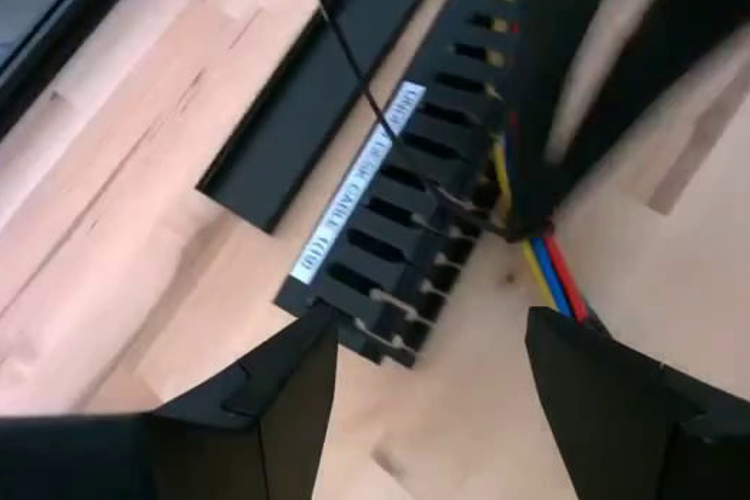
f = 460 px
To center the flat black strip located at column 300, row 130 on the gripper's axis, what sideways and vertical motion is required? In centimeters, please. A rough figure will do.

Move 6 cm to the left and 3 cm up.

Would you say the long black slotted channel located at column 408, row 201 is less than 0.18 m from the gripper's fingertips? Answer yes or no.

yes

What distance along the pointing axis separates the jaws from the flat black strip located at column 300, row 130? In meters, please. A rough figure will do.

The flat black strip located at column 300, row 130: 0.16 m.

